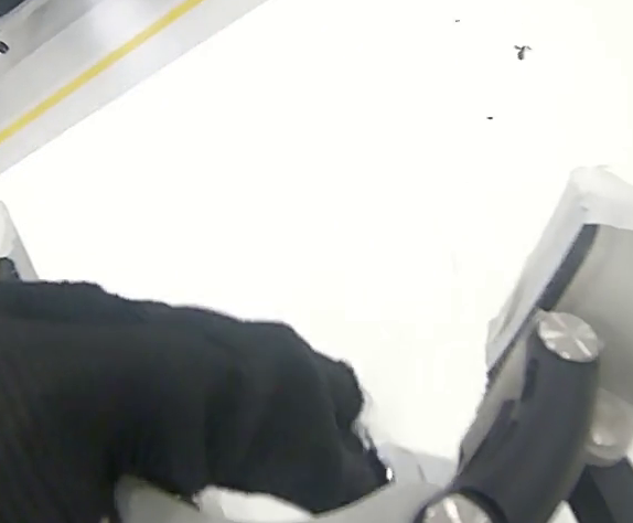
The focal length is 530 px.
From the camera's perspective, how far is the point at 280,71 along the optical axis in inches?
14.31

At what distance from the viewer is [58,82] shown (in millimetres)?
2091

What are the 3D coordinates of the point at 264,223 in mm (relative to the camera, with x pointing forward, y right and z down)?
(310, -27, -23)

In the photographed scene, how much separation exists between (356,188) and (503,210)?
76 mm

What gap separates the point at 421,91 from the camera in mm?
301

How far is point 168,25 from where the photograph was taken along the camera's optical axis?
1.87m

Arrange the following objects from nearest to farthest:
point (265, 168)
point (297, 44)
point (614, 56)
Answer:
1. point (614, 56)
2. point (265, 168)
3. point (297, 44)

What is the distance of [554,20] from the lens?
0.28 metres

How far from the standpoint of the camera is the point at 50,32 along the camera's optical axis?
2442 mm

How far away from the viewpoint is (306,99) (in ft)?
1.12

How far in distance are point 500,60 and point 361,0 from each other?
122 millimetres

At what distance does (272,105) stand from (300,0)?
105mm

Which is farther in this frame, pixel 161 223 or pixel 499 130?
pixel 161 223

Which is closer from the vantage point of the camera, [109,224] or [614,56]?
[614,56]

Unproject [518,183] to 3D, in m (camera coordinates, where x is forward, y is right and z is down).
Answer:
(0.255, 0.096, -0.038)

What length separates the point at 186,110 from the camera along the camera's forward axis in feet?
1.28

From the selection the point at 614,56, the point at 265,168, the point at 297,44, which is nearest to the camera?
the point at 614,56

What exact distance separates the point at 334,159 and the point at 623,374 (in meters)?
0.24

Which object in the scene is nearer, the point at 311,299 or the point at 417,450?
the point at 417,450

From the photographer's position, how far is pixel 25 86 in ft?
7.33

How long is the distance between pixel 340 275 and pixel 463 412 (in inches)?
3.31

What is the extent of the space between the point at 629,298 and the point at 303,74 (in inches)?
11.87

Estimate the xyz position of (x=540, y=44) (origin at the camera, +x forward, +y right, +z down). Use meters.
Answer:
(0.280, 0.122, -0.116)
